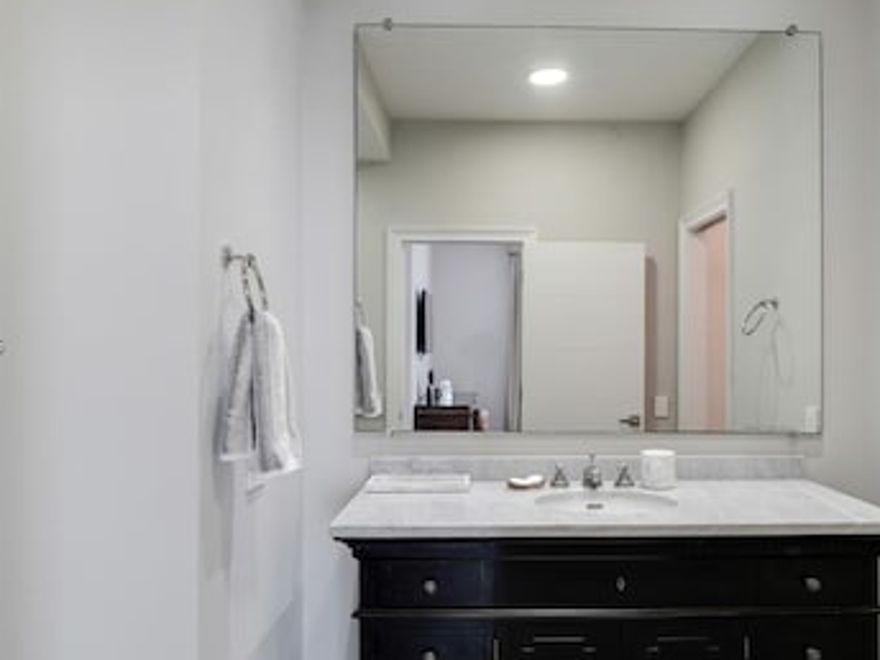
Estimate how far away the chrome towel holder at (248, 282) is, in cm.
175.4
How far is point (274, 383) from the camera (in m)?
1.63
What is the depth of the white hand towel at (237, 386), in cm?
160.0
